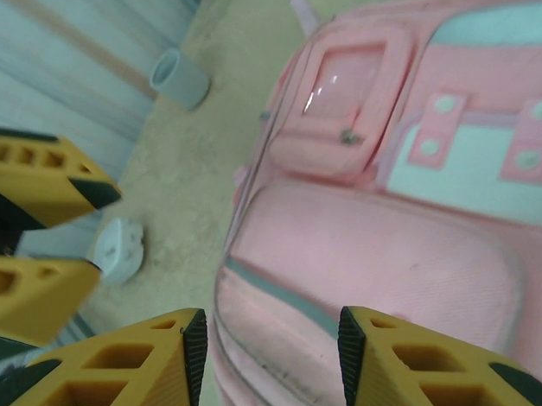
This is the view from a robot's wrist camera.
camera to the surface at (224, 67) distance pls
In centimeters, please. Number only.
58.3

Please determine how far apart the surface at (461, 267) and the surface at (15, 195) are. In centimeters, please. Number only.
23.2

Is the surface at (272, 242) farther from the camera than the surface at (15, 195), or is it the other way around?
surface at (272, 242)

